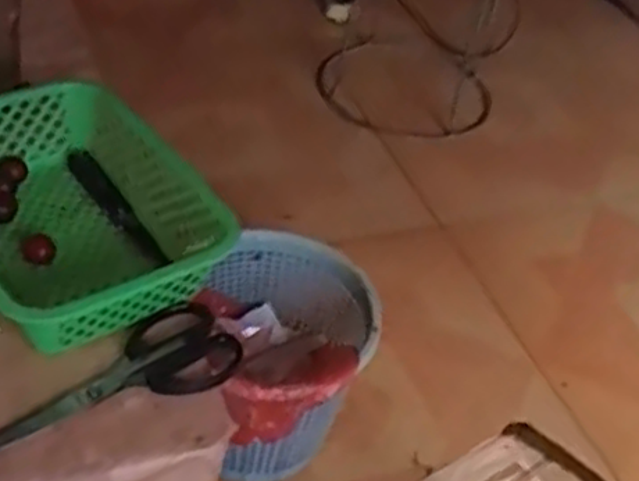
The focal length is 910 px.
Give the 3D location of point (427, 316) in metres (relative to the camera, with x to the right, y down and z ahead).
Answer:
(0.152, 0.107, 1.294)

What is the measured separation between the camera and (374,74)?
5.554 feet

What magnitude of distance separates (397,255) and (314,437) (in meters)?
0.427

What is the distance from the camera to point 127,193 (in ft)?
2.407

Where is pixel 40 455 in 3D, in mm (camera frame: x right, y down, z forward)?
(-174, 134, 562)

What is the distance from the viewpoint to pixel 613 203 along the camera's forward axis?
1568mm

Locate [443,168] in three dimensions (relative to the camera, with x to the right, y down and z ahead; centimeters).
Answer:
(21.2, -12.2, 156.8)

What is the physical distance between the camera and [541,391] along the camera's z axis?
1.227m

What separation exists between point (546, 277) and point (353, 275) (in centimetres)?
46.2

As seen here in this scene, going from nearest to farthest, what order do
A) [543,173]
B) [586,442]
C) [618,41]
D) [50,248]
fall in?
[50,248] < [586,442] < [543,173] < [618,41]

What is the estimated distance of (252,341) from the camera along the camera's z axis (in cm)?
104.8

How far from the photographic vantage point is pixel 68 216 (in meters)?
0.723

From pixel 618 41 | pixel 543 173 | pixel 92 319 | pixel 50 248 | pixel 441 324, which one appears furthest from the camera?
pixel 618 41

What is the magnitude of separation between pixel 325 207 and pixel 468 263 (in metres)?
0.261

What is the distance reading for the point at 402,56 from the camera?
1.734 metres

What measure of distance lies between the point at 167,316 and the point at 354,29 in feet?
4.004

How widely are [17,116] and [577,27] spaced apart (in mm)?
1586

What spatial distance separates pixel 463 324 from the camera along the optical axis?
1298 millimetres

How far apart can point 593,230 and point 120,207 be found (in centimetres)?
99.1

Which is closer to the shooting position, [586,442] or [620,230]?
[586,442]

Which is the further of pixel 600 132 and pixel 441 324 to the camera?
pixel 600 132

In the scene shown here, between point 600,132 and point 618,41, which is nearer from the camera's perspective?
point 600,132

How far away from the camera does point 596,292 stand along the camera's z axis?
1.396m
